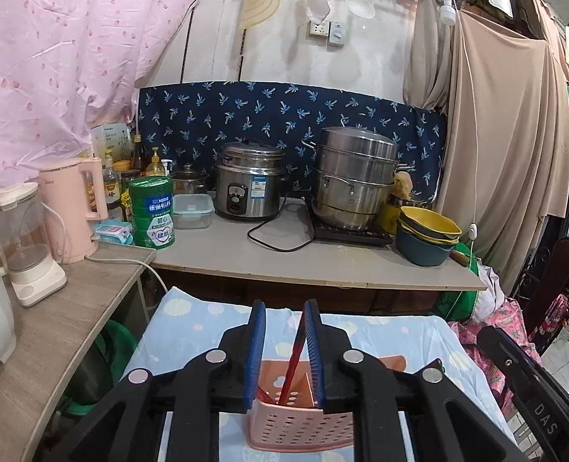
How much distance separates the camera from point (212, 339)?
43.4cm

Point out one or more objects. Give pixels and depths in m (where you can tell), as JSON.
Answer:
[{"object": "pink perforated utensil basket", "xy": [301, 427], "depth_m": 0.226}, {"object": "red chopstick", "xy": [290, 368]}, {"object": "pink kettle", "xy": [73, 210], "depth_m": 0.461}, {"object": "blender", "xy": [27, 239]}, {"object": "counter", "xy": [326, 260], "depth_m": 0.739}, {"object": "steel steamer pot", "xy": [354, 176], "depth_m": 0.762}]

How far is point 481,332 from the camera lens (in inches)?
5.54

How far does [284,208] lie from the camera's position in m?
1.111

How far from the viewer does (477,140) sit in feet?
2.874

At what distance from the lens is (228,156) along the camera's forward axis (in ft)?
2.773

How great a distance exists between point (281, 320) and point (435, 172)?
3.178 ft

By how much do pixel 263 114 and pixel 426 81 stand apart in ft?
2.610

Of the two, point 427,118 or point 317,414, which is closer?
point 317,414

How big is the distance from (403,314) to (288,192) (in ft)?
2.410

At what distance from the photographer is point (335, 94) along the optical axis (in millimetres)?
984

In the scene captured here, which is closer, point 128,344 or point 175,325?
point 175,325

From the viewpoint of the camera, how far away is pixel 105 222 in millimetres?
682

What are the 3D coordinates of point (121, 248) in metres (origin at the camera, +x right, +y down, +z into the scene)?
(-0.431, 0.042, 0.589)

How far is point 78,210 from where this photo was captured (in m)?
0.475

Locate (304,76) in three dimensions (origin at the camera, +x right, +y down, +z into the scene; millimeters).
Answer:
(92, -720, 1053)

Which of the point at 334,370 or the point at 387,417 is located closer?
the point at 387,417

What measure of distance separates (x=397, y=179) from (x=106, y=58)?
1205 mm
